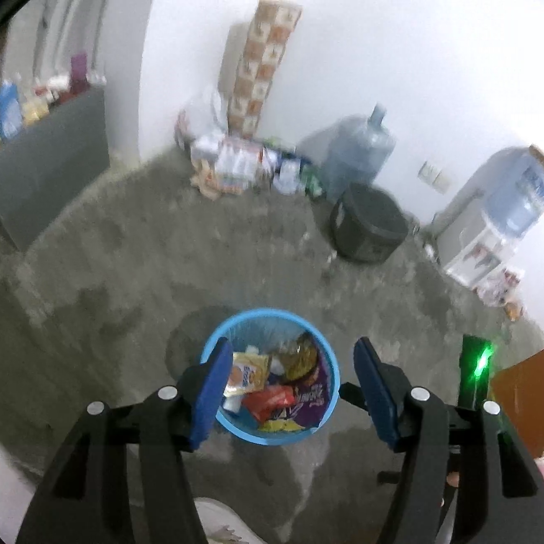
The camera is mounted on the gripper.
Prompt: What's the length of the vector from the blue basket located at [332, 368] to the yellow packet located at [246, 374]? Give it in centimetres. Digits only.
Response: 16.4

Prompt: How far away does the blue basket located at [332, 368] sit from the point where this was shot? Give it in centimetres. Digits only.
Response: 46.3

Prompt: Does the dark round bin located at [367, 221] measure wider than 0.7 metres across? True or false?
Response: false

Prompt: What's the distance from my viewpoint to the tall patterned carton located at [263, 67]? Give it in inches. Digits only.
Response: 31.9

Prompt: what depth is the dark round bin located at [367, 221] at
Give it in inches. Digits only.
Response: 31.6

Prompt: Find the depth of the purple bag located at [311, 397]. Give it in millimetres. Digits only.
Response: 464

